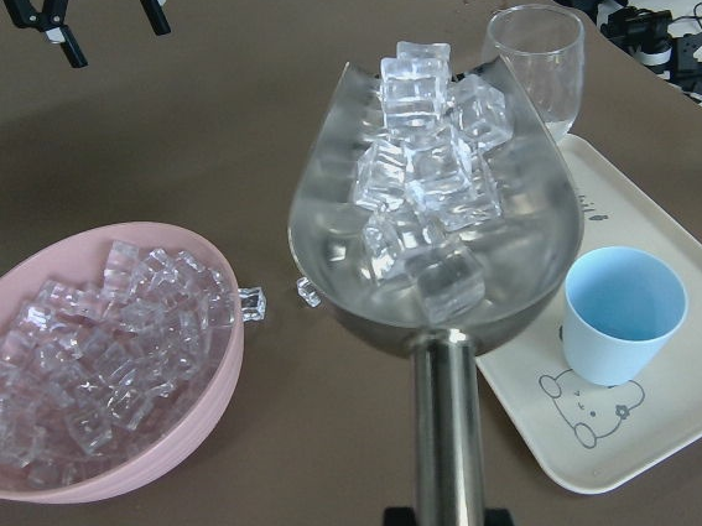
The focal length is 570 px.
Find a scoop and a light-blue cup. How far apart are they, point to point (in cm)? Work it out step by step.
Scoop: pixel (526, 251), depth ≈ 16.8 cm
Light-blue cup: pixel (625, 297), depth ≈ 40.9 cm
Gap in the image plane ≈ 13.2 cm
Depth gap = 40.9 - 16.8 = 24.1 cm
Total distance = √(gap in the image plane² + depth gap²) = √(13.2² + 24.1²) = 27.5 cm
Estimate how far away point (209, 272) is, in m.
0.418
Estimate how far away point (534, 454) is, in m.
0.392
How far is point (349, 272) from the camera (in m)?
0.168
